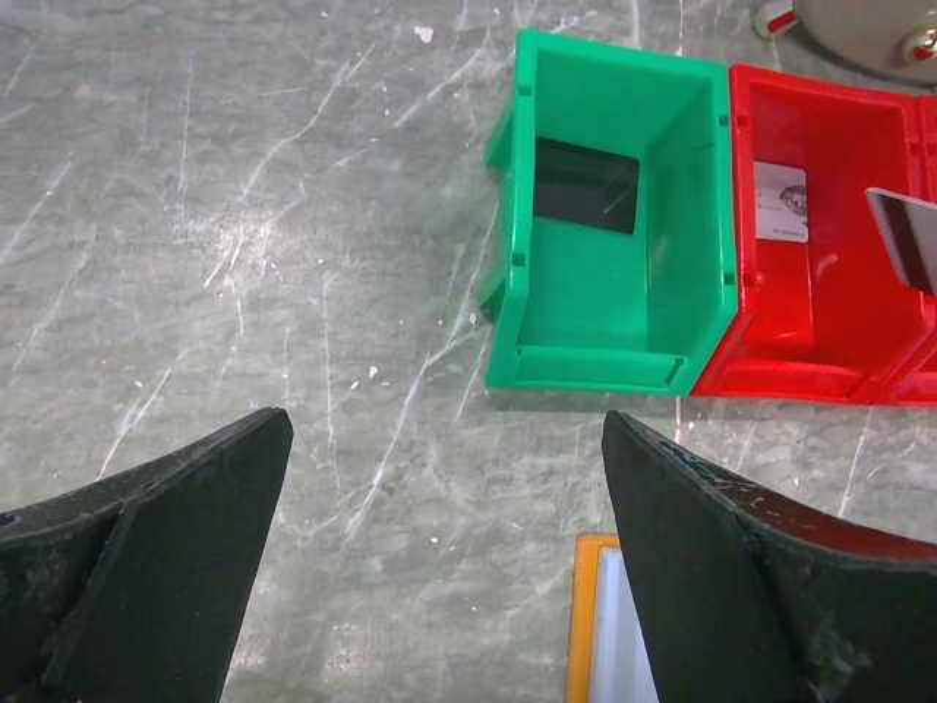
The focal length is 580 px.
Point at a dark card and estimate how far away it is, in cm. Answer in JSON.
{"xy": [586, 186], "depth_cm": 37.0}
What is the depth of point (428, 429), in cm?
33.4
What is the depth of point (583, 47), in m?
0.296
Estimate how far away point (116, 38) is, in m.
0.335
